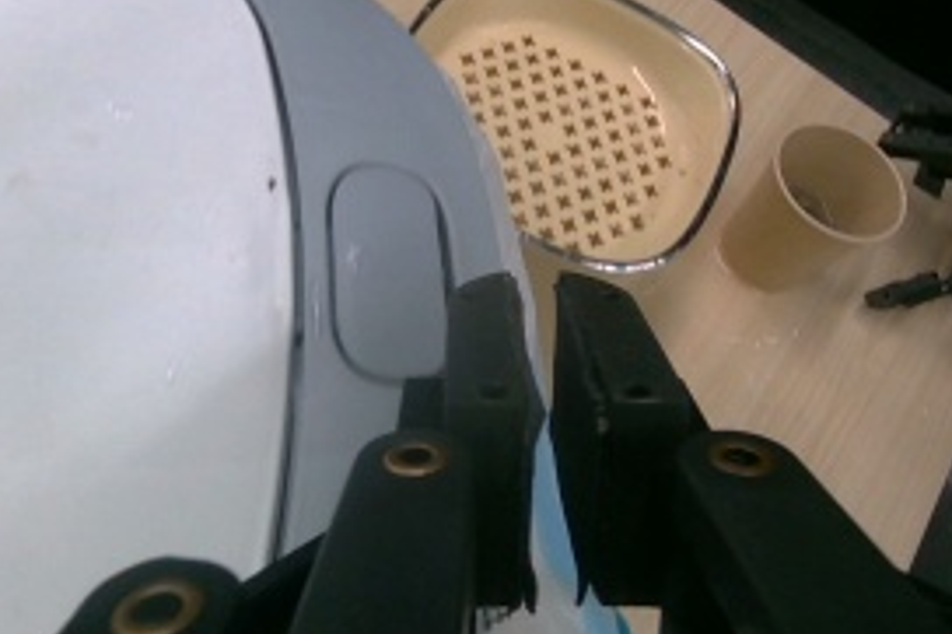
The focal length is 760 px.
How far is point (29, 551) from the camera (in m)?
0.095
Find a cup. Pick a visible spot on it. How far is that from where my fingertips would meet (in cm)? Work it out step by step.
Where the fingertips would meet: pixel (526, 341), depth ~ 11.4 cm
Cup: pixel (785, 246), depth ~ 40.1 cm
Forward = object depth - fingertip depth = 40.1 - 11.4 = 28.7 cm
Right of the fingertips ~ 16.1 cm
Down from the fingertips ~ -3.1 cm
Total distance = sqrt(forward**2 + right**2 + down**2) = sqrt(28.7**2 + 16.1**2 + (-3.1)**2) = 33.1 cm
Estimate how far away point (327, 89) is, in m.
0.140
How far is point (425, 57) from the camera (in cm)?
15.6
